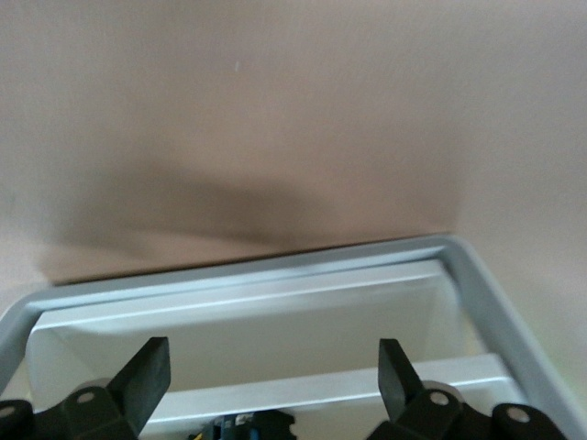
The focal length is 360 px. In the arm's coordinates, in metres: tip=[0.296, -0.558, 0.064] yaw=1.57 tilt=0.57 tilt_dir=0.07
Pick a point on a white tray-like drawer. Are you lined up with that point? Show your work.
White tray-like drawer: at (275, 266)
Where the gripper would land: (273, 250)
Offset right in the picture: about 0.001 m
Offset up in the picture: about -0.005 m
Picture right, in the arm's axes = (cos(yaw), sin(yaw)) = (cos(1.57), sin(1.57)) = (0.001, 1.000)
Picture up, in the arm's axes = (-sin(yaw), cos(yaw)) = (-1.000, 0.001)
Move = offset right * picture right + offset up * picture up = 0.001 * (0.001, 1.000) + (-0.005) * (-1.000, 0.001) = (0.005, 0.001) m
Goal = tip + move = (0.296, -0.558) + (0.005, 0.001) = (0.301, -0.557) m
Length of the move = sqrt(0.005^2 + 0.001^2) = 0.005 m
Lined up (within 0.02 m)? 0.005 < 0.02, so yes
